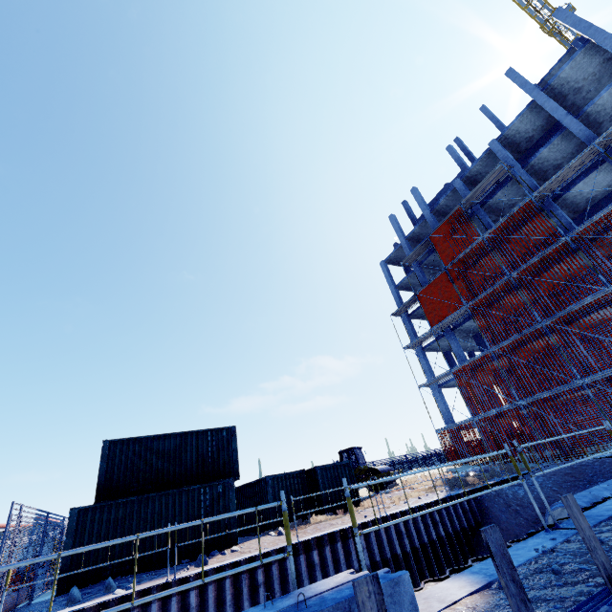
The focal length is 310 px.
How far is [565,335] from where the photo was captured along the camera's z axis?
1912 cm

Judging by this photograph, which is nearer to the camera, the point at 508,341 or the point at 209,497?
the point at 209,497

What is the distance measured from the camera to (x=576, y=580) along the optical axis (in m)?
3.26

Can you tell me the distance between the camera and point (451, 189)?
3002 centimetres

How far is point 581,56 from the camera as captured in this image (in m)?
21.8

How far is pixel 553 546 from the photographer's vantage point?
4.50 metres

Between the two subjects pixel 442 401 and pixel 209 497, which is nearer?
pixel 209 497

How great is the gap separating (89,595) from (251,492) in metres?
9.07

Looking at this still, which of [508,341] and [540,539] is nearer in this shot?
[540,539]

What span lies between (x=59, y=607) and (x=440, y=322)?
98.0 ft

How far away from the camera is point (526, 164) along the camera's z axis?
2405 cm

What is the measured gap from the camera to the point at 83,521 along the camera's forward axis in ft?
37.3

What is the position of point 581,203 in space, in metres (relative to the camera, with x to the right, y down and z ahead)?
(20.58, -7.67, 22.83)

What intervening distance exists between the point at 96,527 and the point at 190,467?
13.5 feet

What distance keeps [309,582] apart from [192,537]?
5.17 metres

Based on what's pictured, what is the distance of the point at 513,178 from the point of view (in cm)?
2259

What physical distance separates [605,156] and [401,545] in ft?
83.9

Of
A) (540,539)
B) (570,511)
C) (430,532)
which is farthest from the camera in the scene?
(430,532)

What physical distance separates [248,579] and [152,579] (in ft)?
10.4

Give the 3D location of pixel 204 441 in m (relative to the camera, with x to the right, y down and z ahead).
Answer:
(-5.21, 6.92, 15.64)

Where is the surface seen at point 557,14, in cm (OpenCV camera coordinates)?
(1860, -2150, 2259)

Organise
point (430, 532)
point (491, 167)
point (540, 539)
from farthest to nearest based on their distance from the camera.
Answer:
point (491, 167)
point (430, 532)
point (540, 539)

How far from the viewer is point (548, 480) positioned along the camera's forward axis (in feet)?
51.6
